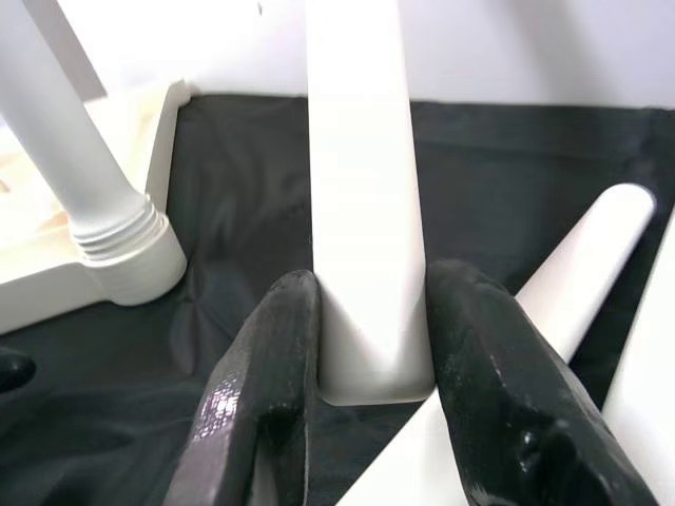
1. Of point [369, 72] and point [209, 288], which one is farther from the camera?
point [209, 288]
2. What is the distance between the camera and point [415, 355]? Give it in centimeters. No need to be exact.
8 centimetres
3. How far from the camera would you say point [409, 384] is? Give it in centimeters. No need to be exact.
8 centimetres
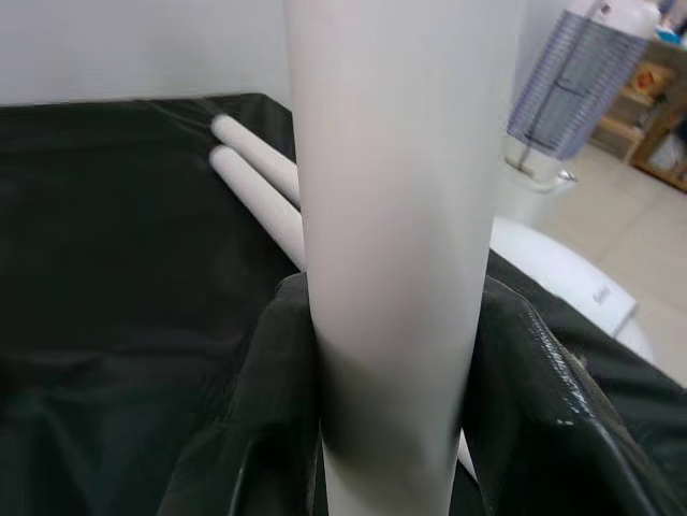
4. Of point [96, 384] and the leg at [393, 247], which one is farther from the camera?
point [96, 384]
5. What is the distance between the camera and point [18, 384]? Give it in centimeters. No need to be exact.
21 centimetres
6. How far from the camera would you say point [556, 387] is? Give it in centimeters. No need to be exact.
6 centimetres
